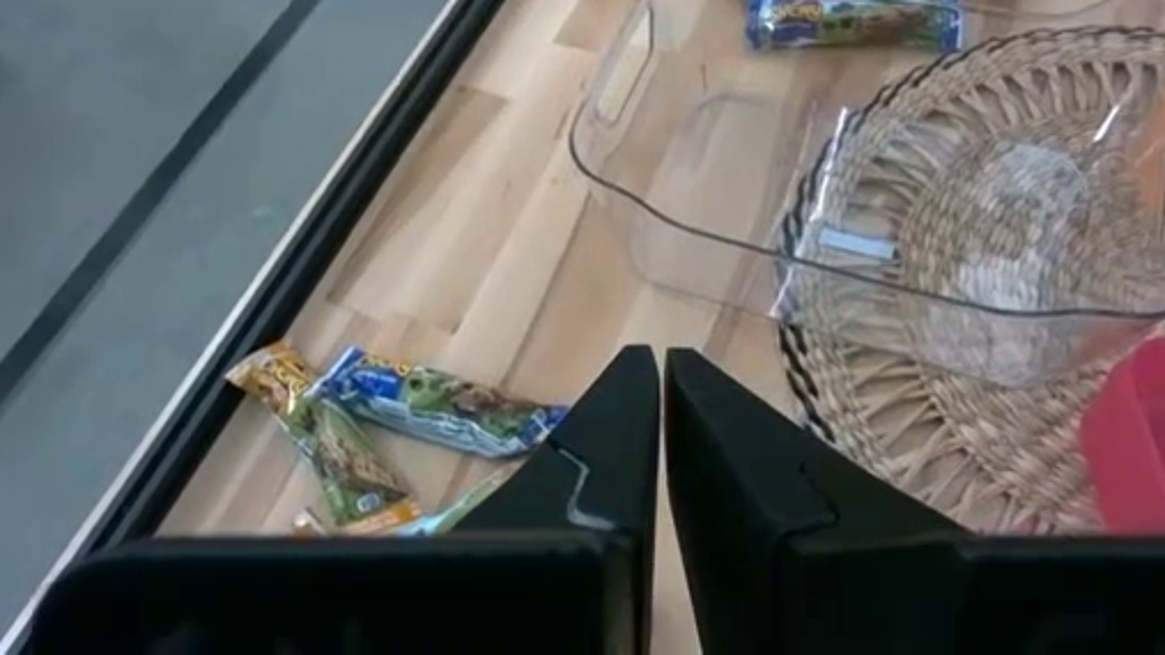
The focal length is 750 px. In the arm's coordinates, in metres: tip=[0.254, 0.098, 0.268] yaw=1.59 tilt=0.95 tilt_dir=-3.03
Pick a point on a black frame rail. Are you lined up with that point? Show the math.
Black frame rail: at (152, 486)
Where the gripper would land if lowered straight down: (697, 626)
Offset right in the picture ≈ -0.275 m
Offset up in the picture ≈ 0.068 m
Picture right, in the arm's axes = (cos(yaw), sin(yaw)) = (cos(1.59), sin(1.59)) = (-0.019, 1.000)
Picture up, in the arm's axes = (-sin(yaw), cos(yaw)) = (-1.000, -0.019)
Move = offset right × picture right + offset up × picture up = -0.275 × (-0.019, 1.000) + 0.068 × (-1.000, -0.019) = (-0.063, -0.276) m
Target = tip + move = (0.254, 0.098) + (-0.063, -0.276) = (0.191, -0.178) m
Distance to move = √((-0.063)² + (-0.276)²) = 0.283 m
Lined up (within 0.02 m)? 0.283 ≥ 0.02, so no
